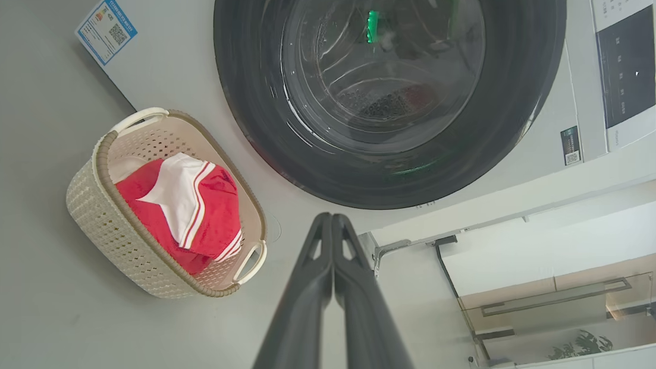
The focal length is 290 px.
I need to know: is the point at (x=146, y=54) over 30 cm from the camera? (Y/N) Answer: Y
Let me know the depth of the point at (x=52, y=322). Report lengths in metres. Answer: About 0.337 m
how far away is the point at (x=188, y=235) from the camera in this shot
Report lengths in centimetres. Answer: About 41.9 cm
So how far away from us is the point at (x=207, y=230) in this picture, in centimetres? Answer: About 43.7 cm
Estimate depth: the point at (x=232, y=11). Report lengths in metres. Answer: About 0.402 m
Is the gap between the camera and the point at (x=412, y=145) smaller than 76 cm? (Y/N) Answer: Y
